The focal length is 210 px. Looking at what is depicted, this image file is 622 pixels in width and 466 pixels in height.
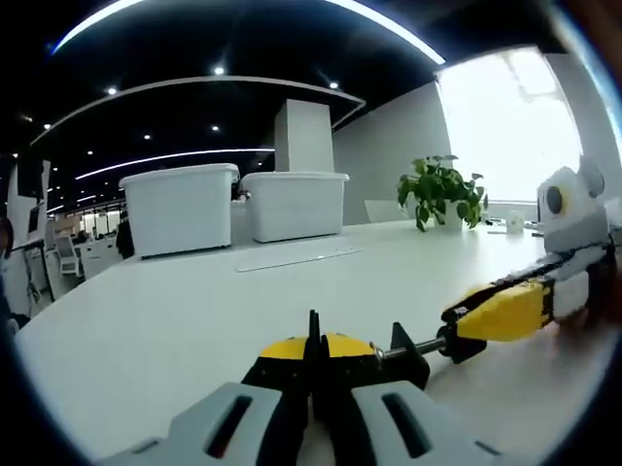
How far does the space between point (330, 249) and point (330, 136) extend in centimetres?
302.9

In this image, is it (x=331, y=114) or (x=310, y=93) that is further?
(x=331, y=114)

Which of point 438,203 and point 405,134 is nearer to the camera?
point 438,203

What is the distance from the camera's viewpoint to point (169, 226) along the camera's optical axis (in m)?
0.535

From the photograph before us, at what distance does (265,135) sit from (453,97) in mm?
4068

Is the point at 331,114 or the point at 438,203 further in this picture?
the point at 331,114

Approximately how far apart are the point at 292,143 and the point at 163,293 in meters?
2.899

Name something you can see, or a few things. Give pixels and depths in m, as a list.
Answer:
- fixture (413,352): 0.078 m
- desk (194,301): 0.232 m

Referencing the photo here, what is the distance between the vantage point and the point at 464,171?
1.943 meters

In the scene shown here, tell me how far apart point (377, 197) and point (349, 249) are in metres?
3.215

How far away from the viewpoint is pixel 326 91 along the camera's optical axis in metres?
2.693

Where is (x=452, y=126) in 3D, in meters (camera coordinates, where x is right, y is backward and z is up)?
(1.725, -1.920, 1.397)

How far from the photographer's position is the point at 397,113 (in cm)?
269.6

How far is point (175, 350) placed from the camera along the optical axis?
124 millimetres

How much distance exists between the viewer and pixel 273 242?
2.334 ft

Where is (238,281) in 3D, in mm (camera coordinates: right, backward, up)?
(-130, -316, -75)

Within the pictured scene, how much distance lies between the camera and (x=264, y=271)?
371 millimetres

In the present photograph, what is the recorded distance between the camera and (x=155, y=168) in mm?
3837
